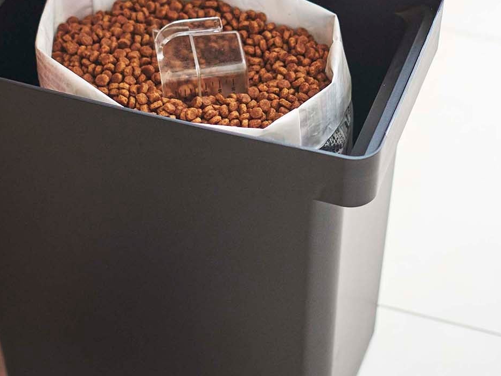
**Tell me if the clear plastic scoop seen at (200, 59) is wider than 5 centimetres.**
yes

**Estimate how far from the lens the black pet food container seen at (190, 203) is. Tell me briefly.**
Around 135 centimetres.

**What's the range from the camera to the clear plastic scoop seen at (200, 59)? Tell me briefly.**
Its depth is about 139 centimetres.

